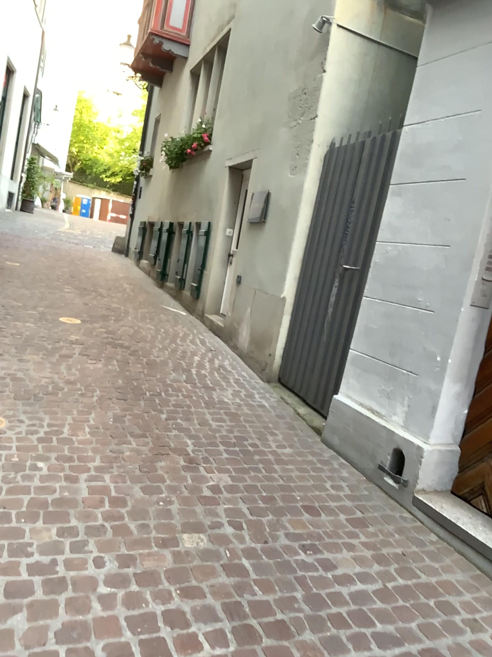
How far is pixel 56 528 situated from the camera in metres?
2.14

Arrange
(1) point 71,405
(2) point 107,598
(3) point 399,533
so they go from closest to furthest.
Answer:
1. (2) point 107,598
2. (3) point 399,533
3. (1) point 71,405

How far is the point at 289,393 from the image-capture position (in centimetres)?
457

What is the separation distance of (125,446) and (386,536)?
1415mm

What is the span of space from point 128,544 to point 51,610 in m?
0.43

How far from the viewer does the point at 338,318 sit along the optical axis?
3.97 meters

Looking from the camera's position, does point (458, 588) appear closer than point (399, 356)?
Yes

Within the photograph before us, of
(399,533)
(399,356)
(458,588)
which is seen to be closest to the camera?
(458,588)

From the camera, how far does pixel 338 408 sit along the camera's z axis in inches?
140

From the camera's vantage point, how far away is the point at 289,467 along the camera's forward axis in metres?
3.13

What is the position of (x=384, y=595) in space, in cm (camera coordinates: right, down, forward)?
(54, 105, 211)

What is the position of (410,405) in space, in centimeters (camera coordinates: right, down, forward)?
(91, 46, 302)

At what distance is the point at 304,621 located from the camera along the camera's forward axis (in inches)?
74.3

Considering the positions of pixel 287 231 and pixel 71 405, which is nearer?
pixel 71 405

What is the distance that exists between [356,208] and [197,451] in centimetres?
211

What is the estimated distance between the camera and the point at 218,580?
2.01 meters

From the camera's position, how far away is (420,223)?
3.11 m

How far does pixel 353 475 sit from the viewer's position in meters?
3.17

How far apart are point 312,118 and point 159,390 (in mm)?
2613

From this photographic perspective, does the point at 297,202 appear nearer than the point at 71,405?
No

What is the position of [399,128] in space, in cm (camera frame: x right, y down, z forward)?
(100, -124, 354)

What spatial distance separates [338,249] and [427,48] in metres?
1.45

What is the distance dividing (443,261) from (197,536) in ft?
6.08
